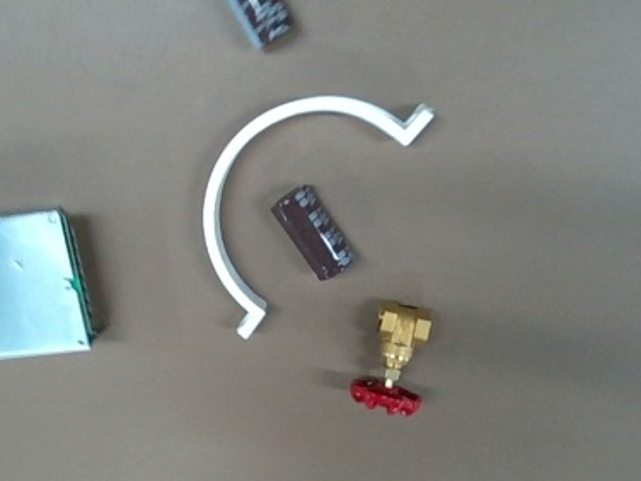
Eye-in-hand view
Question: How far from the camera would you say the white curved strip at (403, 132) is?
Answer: Somewhere near 42.1 centimetres.

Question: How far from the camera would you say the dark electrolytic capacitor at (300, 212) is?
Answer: Somewhere near 44.1 centimetres.

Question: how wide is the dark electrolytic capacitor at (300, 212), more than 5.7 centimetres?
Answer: No

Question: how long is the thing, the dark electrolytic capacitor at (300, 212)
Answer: About 6.5 centimetres.

